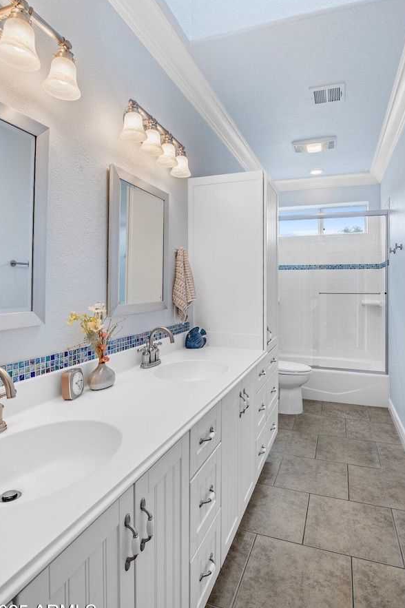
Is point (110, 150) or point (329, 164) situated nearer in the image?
point (110, 150)

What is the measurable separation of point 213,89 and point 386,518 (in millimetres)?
2844

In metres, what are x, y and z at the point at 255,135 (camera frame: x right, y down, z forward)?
(0.47, -1.50, 3.21)

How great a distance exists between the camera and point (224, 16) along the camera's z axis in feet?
6.28

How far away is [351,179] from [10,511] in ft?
15.6

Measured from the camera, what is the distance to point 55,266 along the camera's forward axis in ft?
4.34

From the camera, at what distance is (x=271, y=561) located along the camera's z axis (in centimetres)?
158

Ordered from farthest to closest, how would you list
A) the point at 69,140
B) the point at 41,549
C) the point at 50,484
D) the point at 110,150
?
the point at 110,150 → the point at 69,140 → the point at 50,484 → the point at 41,549

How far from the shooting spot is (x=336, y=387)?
12.5 feet

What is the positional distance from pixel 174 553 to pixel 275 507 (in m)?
1.19

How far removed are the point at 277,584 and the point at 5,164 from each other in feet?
6.15

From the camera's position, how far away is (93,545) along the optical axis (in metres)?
0.66

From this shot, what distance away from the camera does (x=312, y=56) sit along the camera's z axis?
216 centimetres

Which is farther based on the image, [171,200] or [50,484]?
[171,200]

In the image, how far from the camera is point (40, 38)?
1250 mm

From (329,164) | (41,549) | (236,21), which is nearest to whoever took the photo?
(41,549)

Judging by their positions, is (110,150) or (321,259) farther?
(321,259)

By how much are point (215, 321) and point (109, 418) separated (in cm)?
145

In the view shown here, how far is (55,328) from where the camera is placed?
1.32 metres

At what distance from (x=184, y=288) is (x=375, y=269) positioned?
263 centimetres

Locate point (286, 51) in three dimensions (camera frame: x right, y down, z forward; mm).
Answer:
(499, -1488, 2137)

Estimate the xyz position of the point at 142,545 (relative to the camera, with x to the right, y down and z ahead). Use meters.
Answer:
(-0.14, 0.56, 0.81)

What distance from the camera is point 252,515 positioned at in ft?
6.27
